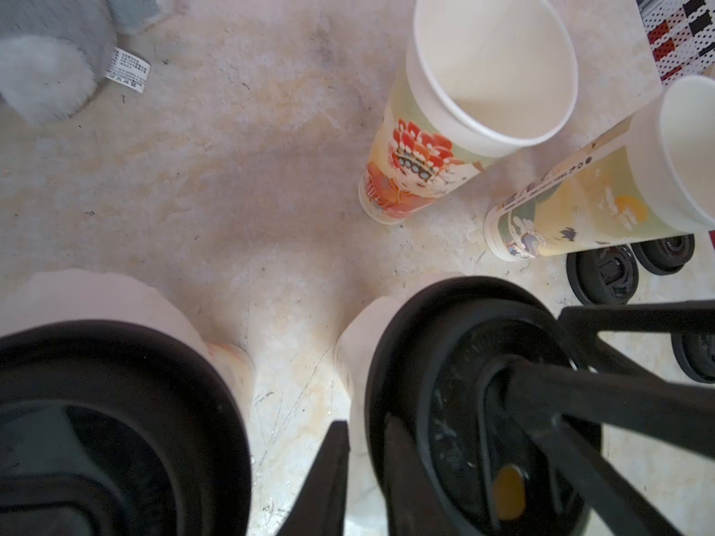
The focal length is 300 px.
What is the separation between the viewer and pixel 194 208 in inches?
10.13

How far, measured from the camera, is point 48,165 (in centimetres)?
23.7

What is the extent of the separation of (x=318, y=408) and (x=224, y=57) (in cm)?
31.1

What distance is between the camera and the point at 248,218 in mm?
267

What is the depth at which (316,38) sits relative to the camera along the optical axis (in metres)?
0.309

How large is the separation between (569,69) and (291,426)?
0.943 ft

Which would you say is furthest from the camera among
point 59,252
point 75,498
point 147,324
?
point 59,252

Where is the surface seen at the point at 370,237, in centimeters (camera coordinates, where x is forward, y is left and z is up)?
(29.1, -1.3, 2.8)

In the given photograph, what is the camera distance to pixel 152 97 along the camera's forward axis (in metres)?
0.263

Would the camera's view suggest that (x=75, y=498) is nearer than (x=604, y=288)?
Yes

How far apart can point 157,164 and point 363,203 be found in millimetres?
178

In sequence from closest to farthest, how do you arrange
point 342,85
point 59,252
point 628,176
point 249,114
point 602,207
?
point 628,176, point 602,207, point 59,252, point 249,114, point 342,85

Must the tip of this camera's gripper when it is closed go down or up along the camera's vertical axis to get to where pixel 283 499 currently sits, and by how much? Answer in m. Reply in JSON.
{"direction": "down", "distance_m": 0.121}

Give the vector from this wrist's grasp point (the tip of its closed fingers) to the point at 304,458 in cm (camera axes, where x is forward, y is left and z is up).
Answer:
(15.3, 4.5, -9.6)

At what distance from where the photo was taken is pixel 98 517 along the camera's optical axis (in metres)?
0.067

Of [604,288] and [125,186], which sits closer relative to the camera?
[125,186]

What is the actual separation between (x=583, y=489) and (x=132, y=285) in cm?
14.5

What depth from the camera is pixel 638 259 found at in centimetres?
36.6

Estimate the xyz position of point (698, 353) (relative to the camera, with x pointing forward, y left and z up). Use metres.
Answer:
(0.345, -0.400, -0.093)

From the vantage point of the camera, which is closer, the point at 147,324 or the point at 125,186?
the point at 147,324

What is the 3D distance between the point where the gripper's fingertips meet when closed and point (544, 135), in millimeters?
139

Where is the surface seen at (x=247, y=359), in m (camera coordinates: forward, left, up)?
(0.239, 0.086, -0.067)

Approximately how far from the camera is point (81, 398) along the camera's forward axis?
0.225 ft

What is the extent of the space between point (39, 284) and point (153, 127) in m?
0.218

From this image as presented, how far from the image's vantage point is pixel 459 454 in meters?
0.084

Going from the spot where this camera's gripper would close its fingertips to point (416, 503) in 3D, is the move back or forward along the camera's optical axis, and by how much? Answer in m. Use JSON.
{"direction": "back", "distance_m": 0.035}

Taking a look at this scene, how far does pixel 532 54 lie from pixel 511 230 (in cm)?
14.9
